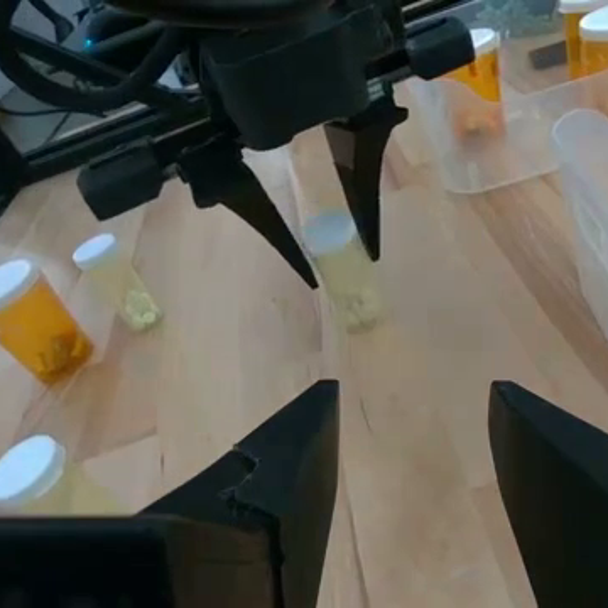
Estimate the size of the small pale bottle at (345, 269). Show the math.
True size: about 6.7 cm
Opposite edges: (320, 213), (371, 325)
Apparent size = sqrt((371 - 320)^2 + (325 - 213)^2) = 123 px
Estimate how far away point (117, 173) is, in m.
0.22
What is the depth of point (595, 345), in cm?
24.0
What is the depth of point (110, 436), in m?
0.29
